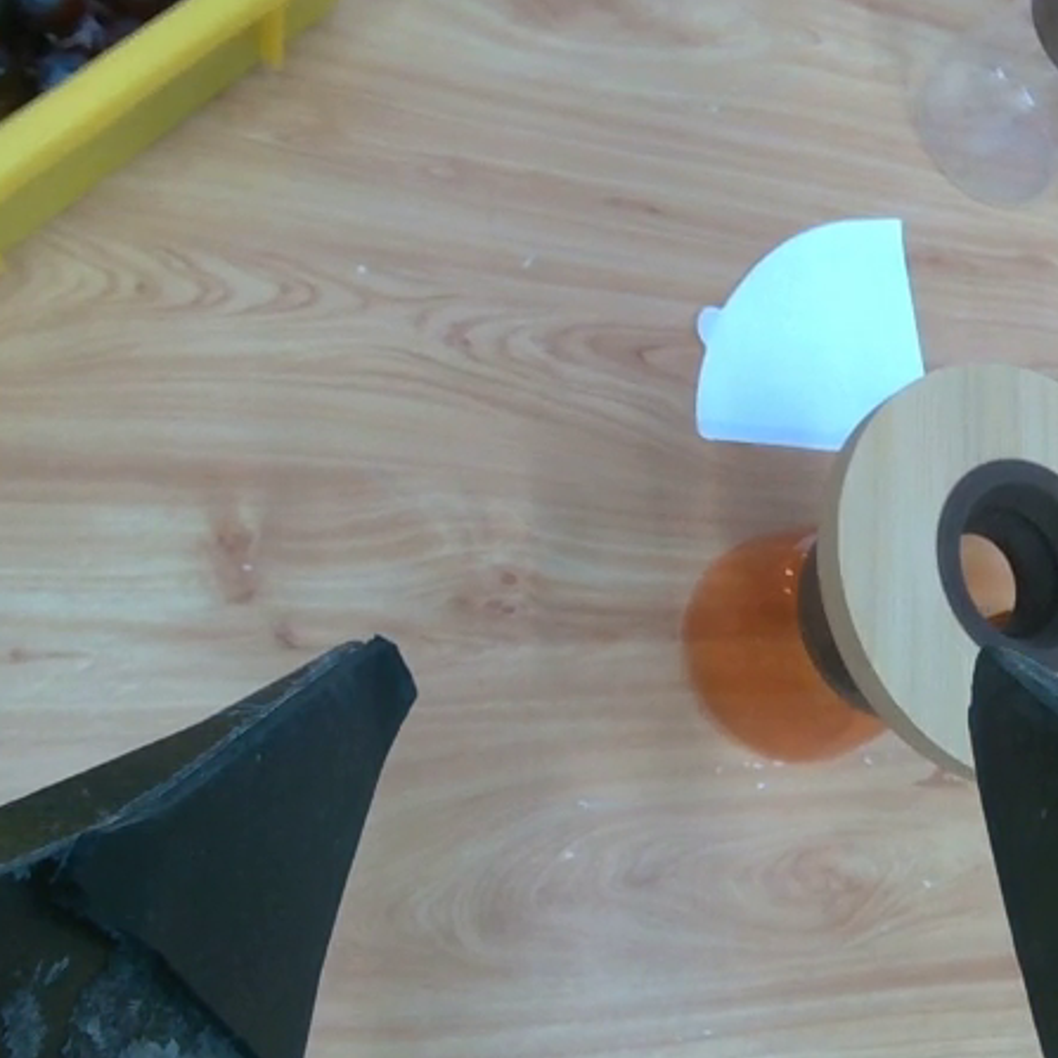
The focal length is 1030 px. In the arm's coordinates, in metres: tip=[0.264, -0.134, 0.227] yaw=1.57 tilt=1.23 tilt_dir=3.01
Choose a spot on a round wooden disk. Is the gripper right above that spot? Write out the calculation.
Round wooden disk: at (988, 413)
Where the gripper would land: (438, 786)
Error right in the picture ≈ 0.122 m
Error up in the picture ≈ 0.097 m
Picture right, in the arm's axes = (cos(yaw), sin(yaw)) = (cos(1.57), sin(1.57)) = (0.001, 1.000)
Picture up, in the arm's axes = (-sin(yaw), cos(yaw)) = (-1.000, 0.001)
Move = error right * picture right + error up * picture up = 0.122 * (0.001, 1.000) + 0.097 * (-1.000, 0.001) = (-0.097, 0.122) m
Goal = tip + move = (0.264, -0.134) + (-0.097, 0.122) = (0.167, -0.012) m
Length of the move = sqrt((-0.097)^2 + 0.122^2) = 0.156 m
Lined up (within 0.02 m)? 0.156 >= 0.02, so no
